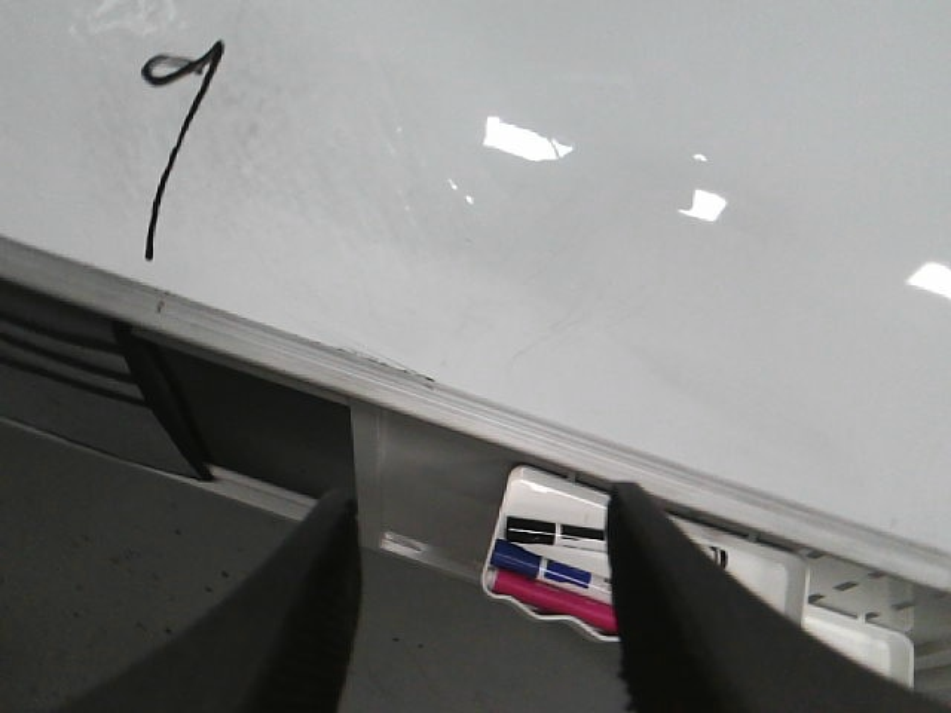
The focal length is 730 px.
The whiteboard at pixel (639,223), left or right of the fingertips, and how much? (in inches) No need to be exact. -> About 3 in to the right.
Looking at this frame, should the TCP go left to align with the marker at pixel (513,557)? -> no
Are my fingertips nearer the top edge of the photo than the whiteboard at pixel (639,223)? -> No.
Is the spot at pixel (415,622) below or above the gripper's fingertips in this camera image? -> In the camera image, the spot at pixel (415,622) is below the gripper's fingertips.
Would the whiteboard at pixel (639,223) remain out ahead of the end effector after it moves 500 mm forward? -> no
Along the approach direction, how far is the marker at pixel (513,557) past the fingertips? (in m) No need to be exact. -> 0.28 m more.
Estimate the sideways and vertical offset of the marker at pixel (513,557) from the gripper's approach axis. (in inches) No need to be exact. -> Go 1 in to the right and 9 in down.
